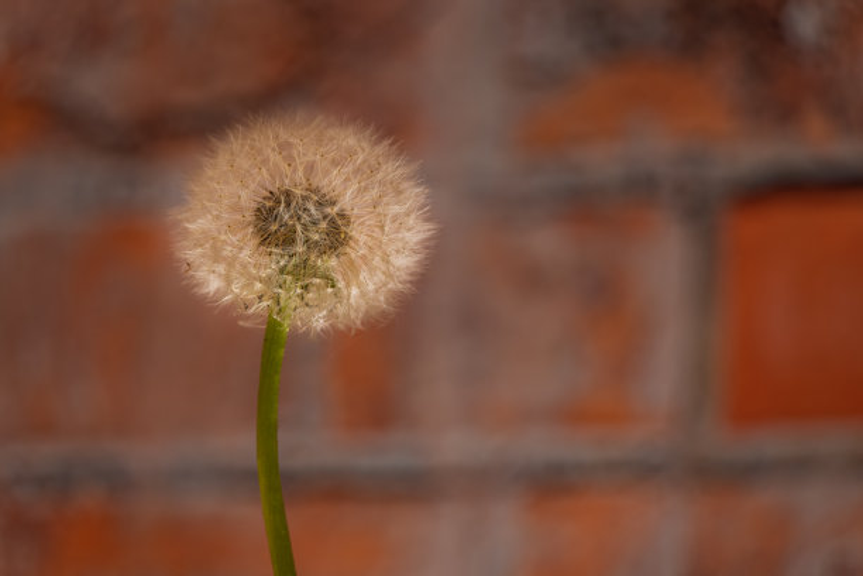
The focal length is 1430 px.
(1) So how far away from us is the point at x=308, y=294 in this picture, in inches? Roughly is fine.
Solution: Looks like 9 inches.
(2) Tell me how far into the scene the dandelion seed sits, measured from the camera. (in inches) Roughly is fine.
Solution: Estimated at 9 inches.
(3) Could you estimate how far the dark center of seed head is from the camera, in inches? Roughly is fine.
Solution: Estimated at 9 inches.
